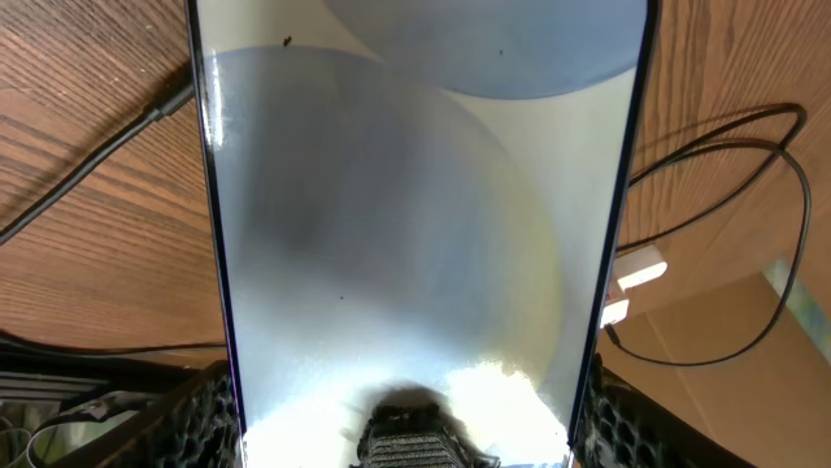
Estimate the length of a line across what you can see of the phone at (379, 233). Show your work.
Actual size ≈ 7.4 cm
Edge pixels: (213, 233), (616, 233)
Size in the image = 616 - 213 = 403 px
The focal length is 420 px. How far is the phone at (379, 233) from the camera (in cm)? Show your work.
Distance from the camera = focal length × actual size / size in the image = 420 × 7.4 / 403 = 7.7 cm
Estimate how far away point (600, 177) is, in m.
0.07
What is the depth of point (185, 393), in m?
0.07
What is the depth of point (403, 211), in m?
0.08
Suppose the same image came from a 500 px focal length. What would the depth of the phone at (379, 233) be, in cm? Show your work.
Distance from the camera = focal length × actual size / size in the image = 500 × 7.4 / 403 = 9.2 cm
